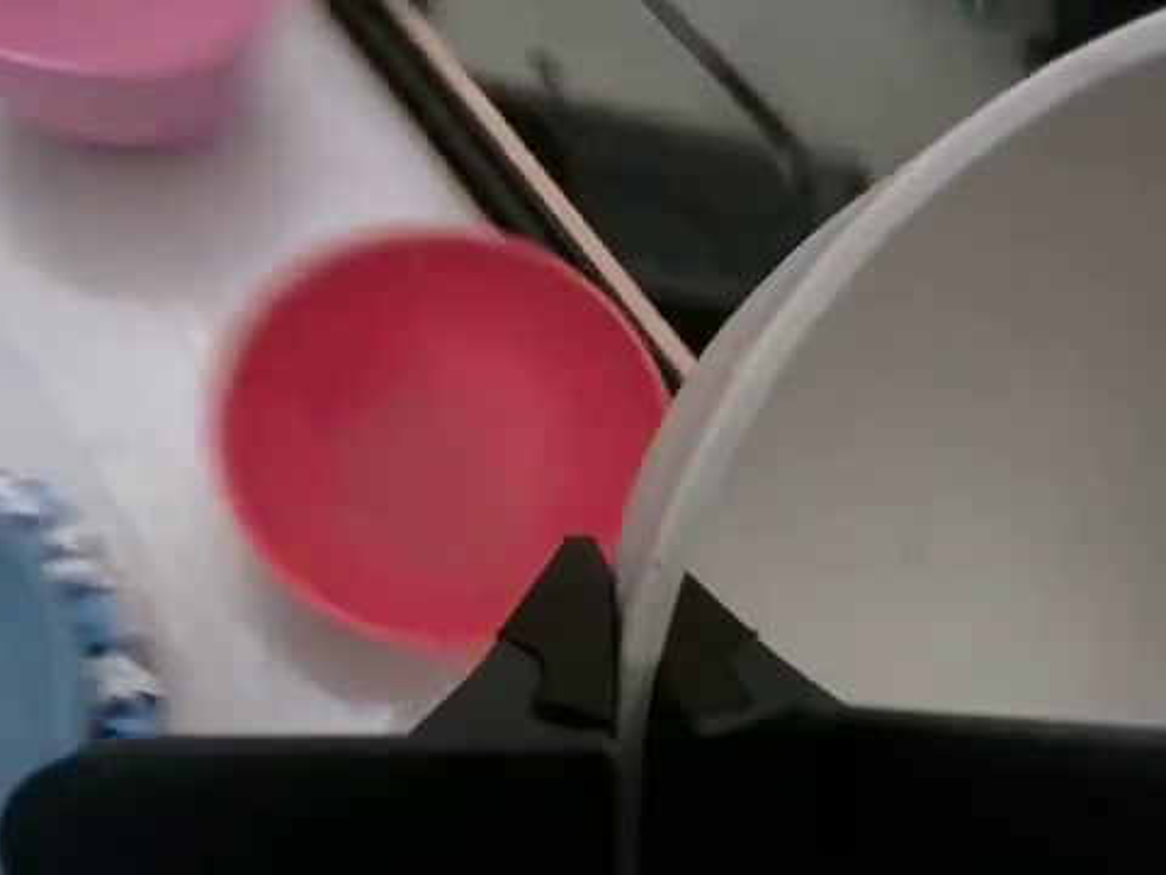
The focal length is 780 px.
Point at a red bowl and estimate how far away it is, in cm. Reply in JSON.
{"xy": [443, 404], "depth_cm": 31.5}
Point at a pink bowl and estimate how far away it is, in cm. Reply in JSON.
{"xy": [112, 71], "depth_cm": 28.1}
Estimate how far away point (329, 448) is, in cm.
28.8
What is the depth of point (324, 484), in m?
0.283
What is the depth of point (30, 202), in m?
0.336
